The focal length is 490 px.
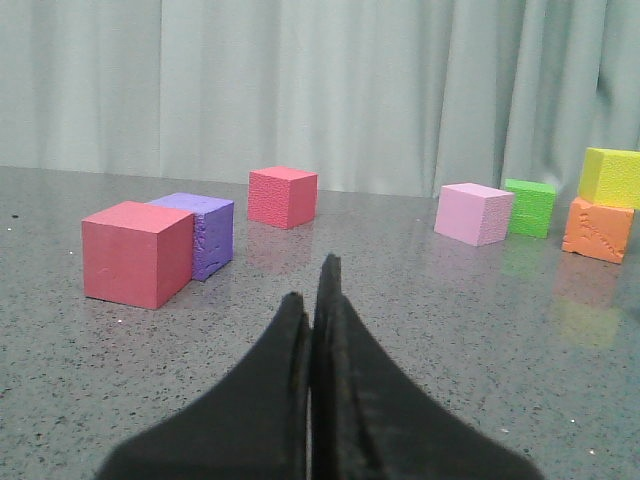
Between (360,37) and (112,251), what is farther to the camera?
(360,37)

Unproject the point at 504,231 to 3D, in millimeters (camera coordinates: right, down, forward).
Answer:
(225, 17, 604)

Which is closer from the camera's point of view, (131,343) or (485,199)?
(131,343)

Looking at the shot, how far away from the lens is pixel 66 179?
28.49 inches

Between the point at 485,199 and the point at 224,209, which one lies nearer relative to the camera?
the point at 224,209

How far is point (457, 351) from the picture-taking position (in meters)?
0.343

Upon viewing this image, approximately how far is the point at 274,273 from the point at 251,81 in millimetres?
410

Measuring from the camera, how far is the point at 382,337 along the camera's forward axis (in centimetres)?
35.2

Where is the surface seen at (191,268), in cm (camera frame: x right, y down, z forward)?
(-10.9, 4.3, 41.5)

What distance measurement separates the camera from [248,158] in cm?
78.8

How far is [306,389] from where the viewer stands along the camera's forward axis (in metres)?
0.090

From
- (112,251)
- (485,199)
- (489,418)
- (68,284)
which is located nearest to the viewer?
(489,418)

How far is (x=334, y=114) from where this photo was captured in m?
0.776

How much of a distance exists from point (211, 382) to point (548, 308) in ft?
0.967

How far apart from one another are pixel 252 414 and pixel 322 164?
29.30 inches

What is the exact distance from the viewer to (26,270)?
0.414 metres

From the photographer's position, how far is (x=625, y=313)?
1.409ft

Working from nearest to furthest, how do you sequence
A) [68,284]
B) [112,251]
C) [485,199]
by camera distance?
[112,251] → [68,284] → [485,199]

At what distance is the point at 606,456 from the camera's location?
255 millimetres

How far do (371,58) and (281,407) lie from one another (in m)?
0.744

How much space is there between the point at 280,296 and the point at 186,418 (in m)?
0.345

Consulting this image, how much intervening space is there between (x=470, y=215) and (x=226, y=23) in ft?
1.487

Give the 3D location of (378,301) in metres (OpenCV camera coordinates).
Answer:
(0.048, 0.070, 0.410)
